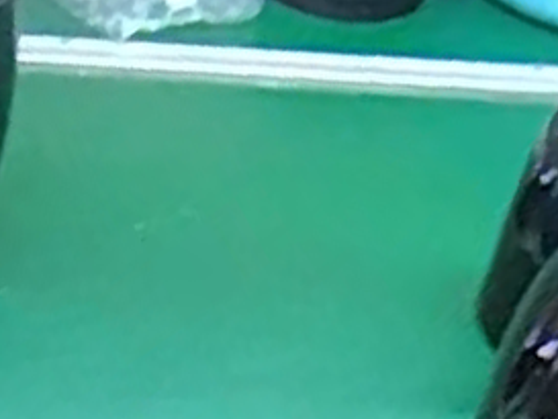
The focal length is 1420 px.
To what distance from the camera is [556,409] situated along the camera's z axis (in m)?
0.70

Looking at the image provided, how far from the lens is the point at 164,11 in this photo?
3.803ft

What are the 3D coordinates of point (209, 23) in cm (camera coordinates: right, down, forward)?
(-5.9, -15.7, 119.1)

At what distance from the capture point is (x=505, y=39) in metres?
1.34

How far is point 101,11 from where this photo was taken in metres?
1.15

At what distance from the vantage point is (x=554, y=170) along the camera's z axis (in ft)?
2.59

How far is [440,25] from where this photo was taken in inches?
51.95

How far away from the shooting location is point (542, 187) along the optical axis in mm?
791

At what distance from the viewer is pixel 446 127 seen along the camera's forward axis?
3.649ft

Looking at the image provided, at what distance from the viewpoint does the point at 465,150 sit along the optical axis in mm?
1087
